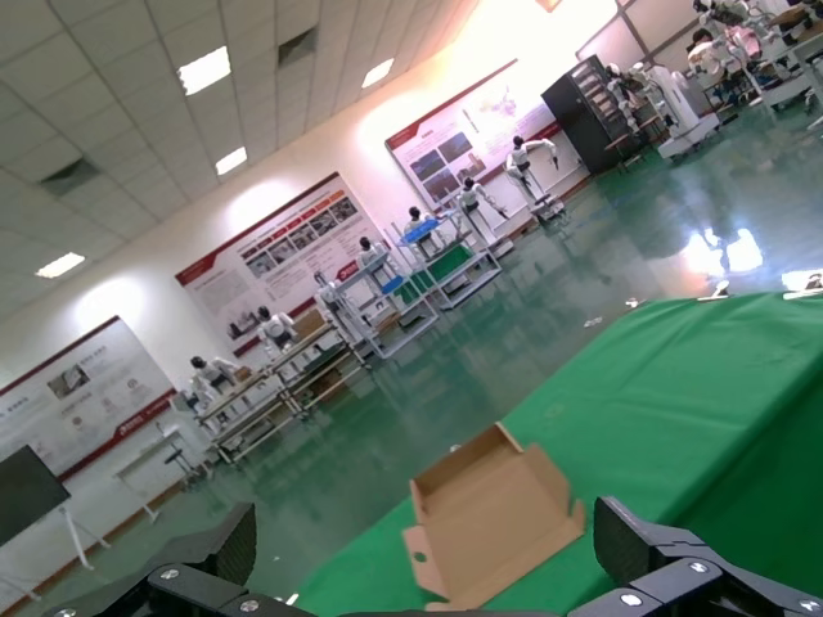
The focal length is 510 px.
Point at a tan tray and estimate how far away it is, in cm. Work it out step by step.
Location: (495, 527)
Endpoints: (412, 566), (556, 465)
Apparent size = sqrt((556 - 412)**2 + (566 - 465)**2) = 176 px
Actual size ~ 29.7 cm
Distance from the camera = focal length * actual size / apparent size = 510 * 29.7 / 176 = 86.1 cm
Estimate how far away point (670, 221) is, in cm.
485.9
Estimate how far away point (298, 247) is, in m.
8.425
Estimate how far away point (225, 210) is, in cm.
820.9
